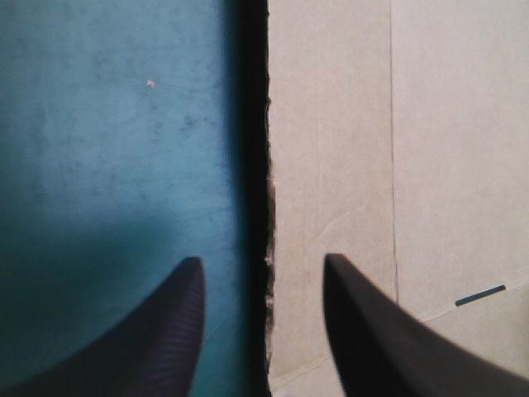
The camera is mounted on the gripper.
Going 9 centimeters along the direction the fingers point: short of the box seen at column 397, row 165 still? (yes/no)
yes
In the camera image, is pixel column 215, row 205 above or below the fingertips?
above
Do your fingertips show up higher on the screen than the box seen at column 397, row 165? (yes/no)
no
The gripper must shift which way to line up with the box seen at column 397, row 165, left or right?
right
